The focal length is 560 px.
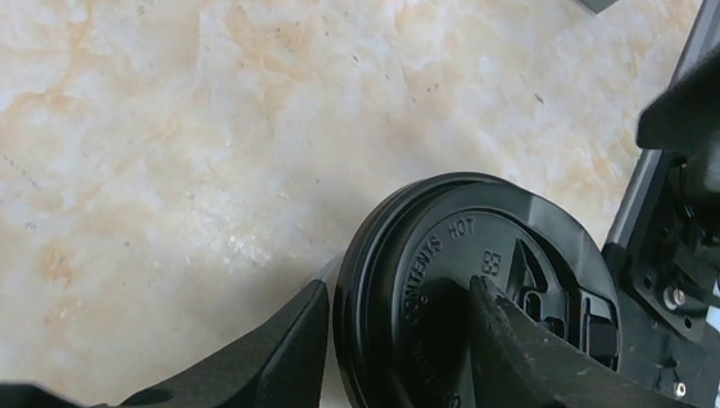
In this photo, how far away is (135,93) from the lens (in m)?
0.223

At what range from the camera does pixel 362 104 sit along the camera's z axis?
0.270m

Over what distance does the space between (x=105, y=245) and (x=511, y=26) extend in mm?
257

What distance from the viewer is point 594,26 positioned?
375mm

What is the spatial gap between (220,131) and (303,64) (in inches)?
2.12

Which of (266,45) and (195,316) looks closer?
(195,316)

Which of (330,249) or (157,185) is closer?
(157,185)

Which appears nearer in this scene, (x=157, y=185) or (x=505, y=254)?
(x=505, y=254)

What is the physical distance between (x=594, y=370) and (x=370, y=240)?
71mm

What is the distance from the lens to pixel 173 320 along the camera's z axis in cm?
20.8

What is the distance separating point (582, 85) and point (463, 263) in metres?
0.252

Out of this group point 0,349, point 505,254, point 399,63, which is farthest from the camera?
point 399,63

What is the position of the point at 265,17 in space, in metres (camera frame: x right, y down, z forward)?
(-0.043, -0.085, 0.258)

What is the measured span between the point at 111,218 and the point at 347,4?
15.5cm

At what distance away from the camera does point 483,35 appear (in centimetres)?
32.2

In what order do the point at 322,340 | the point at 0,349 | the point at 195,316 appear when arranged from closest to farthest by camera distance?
the point at 322,340 → the point at 0,349 → the point at 195,316

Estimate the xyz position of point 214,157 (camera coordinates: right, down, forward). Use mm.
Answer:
(-59, -19, 231)

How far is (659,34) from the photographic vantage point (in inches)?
16.22

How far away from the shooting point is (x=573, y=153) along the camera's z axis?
0.331m

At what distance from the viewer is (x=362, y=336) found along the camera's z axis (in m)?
0.133

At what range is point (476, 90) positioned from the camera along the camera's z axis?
30.8cm

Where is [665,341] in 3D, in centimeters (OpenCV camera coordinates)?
(18.2, 8.2, 31.6)

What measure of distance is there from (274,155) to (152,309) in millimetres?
80
